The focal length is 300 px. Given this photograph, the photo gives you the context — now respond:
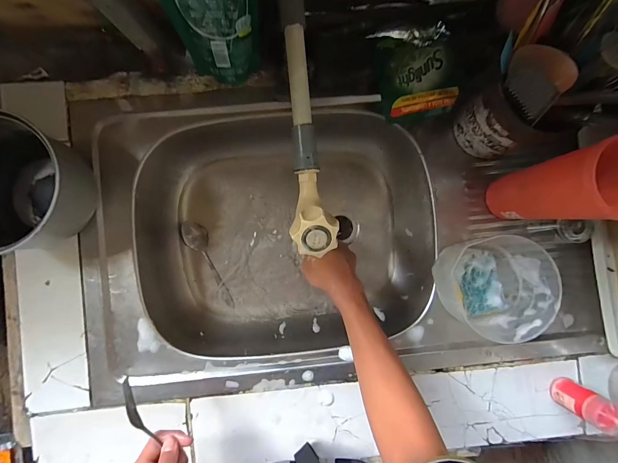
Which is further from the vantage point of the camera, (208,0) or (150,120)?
(150,120)

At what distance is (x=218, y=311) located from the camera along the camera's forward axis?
0.565 metres

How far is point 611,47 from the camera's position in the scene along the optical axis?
338mm

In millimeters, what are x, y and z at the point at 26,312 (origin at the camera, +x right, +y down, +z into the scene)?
(-426, 123, 454)

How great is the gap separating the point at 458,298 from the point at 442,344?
89 mm

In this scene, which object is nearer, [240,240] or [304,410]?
[304,410]

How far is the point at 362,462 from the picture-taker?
453 millimetres

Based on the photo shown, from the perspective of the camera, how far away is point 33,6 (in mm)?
384

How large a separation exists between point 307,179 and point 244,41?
22.9 cm

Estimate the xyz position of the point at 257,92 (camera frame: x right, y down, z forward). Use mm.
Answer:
(-82, -222, 480)

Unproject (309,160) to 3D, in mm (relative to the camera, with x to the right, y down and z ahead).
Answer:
(0, -82, 350)

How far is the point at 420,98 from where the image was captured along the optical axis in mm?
427

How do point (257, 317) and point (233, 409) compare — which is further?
point (257, 317)

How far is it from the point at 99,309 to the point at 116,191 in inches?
7.13

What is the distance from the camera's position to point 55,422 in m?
0.450

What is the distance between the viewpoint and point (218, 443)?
45.9 centimetres

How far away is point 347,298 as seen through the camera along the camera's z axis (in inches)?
16.02

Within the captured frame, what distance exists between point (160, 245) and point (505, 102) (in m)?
0.546

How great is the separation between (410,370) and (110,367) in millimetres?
455

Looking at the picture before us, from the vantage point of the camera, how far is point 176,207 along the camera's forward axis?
0.559 metres

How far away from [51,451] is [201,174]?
48.5 centimetres
